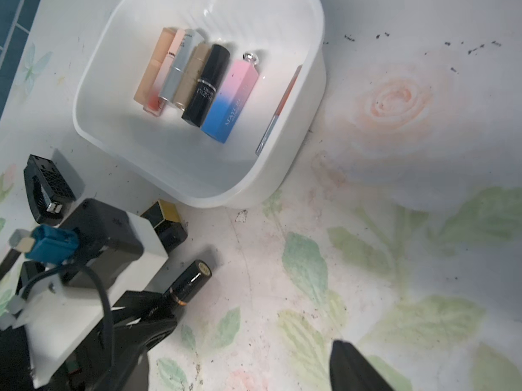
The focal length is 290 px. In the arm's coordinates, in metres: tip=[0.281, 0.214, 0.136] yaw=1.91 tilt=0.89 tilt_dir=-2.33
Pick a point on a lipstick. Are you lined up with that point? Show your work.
Lipstick: pixel (217, 61)
Where the gripper would land if it went straight down: (322, 322)
Error right in the picture ≈ -0.076 m
Error up in the picture ≈ 0.218 m
Picture right, in the arm's axes = (cos(yaw), sin(yaw)) = (cos(1.91), sin(1.91)) = (-0.333, 0.943)
Picture up, in the arm's axes = (-sin(yaw), cos(yaw)) = (-0.943, -0.333)
Move = error right * picture right + error up * picture up = -0.076 * (-0.333, 0.943) + 0.218 * (-0.943, -0.333) = (-0.180, -0.144) m
Goal = tip + move = (0.281, 0.214) + (-0.180, -0.144) = (0.101, 0.070) m
Length of the move = sqrt((-0.180)^2 + (-0.144)^2) = 0.231 m
Lined up (within 0.02 m)? 0.231 >= 0.02, so no
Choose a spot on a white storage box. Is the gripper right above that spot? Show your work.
White storage box: pixel (263, 15)
Where the gripper would land if it went straight down: (322, 322)
Error right in the picture ≈ -0.020 m
Error up in the picture ≈ 0.228 m
Picture right, in the arm's axes = (cos(yaw), sin(yaw)) = (cos(1.91), sin(1.91)) = (-0.333, 0.943)
Picture up, in the arm's axes = (-sin(yaw), cos(yaw)) = (-0.943, -0.333)
Move = error right * picture right + error up * picture up = -0.020 * (-0.333, 0.943) + 0.228 * (-0.943, -0.333) = (-0.208, -0.095) m
Goal = tip + move = (0.281, 0.214) + (-0.208, -0.095) = (0.073, 0.119) m
Length of the move = sqrt((-0.208)^2 + (-0.095)^2) = 0.229 m
Lined up (within 0.02 m)? 0.229 >= 0.02, so no
